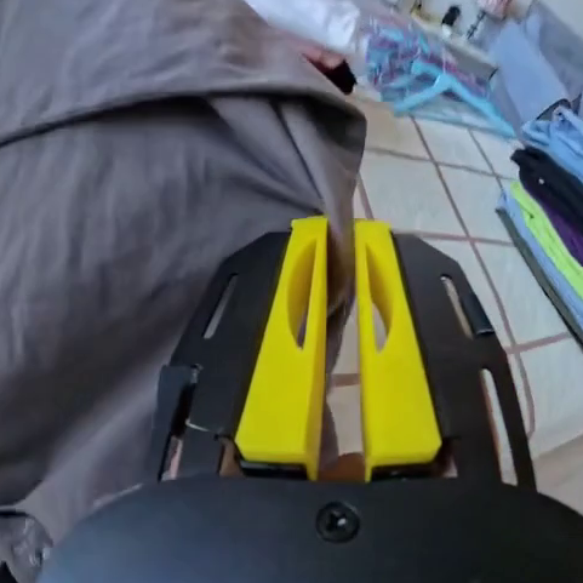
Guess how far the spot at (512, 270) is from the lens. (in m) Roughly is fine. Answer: Maybe 0.52 m.
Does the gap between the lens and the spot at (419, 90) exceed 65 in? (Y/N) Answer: N.
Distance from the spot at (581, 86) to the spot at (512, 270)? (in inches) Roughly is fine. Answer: ~102 in
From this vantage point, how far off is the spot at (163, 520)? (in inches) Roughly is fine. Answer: I'd say 2 in.
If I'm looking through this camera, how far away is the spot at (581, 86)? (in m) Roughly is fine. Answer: That's 1.66 m.
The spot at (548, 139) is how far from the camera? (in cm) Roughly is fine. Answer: Its depth is about 46 cm.
